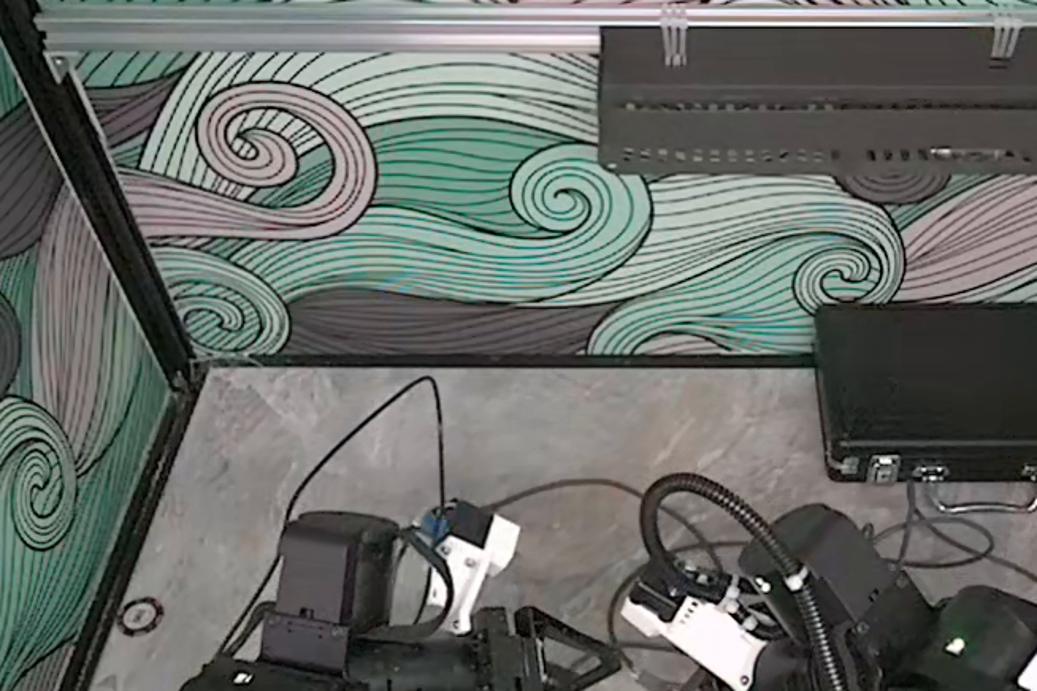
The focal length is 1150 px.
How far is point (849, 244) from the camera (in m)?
1.19
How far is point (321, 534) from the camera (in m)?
0.63
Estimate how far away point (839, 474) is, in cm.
111.2
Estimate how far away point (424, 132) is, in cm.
106.5
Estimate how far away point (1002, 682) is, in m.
0.55
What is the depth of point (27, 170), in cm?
100.4
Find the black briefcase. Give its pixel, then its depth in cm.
(877, 366), 122.5 cm
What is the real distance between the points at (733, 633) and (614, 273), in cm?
59.1
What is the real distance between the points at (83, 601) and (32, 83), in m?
0.47
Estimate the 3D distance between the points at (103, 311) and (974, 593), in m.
0.93
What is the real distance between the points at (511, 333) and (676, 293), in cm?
18.4
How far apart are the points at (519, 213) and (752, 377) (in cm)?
29.8
